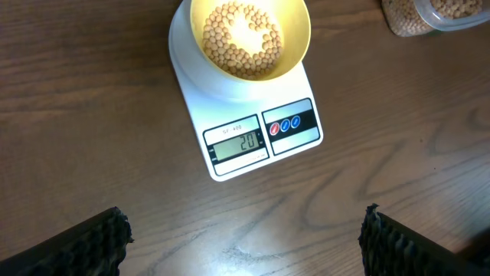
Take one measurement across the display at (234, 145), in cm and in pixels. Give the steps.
Physical size ≈ 5.1 cm
Edges: (215, 153), (256, 138)
Apparent size = √((256 − 215)² + (153 − 138)²) = 44 px
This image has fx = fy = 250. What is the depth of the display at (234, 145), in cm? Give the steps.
Distance from the camera = focal length × physical size / apparent size = 250 × 5.1 / 44 = 29.0 cm
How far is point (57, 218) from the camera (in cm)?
25.9
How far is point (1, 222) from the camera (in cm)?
24.8
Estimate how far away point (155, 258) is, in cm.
27.8
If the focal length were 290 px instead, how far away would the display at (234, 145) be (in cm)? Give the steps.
Distance from the camera = focal length × physical size / apparent size = 290 × 5.1 / 44 = 33.6 cm
